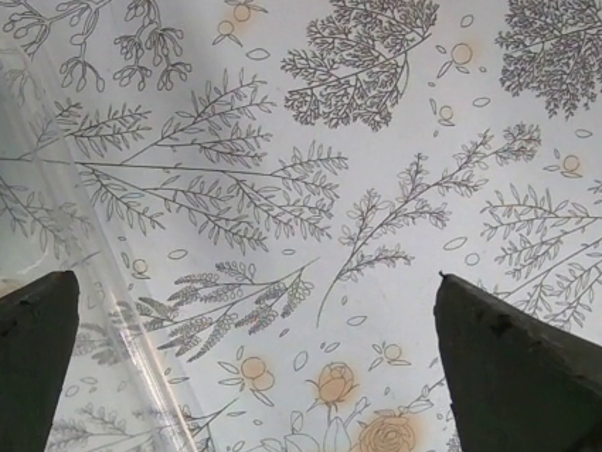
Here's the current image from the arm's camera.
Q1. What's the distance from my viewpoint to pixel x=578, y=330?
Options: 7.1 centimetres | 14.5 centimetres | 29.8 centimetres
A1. 29.8 centimetres

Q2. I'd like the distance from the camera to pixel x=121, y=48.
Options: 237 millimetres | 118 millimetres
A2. 237 millimetres

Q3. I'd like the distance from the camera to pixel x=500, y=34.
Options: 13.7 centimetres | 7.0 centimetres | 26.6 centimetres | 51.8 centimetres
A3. 26.6 centimetres

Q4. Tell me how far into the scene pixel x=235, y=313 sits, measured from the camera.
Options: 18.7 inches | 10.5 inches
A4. 10.5 inches

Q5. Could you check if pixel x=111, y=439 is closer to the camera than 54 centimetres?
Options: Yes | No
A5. Yes

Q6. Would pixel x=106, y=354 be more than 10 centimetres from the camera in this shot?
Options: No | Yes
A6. Yes

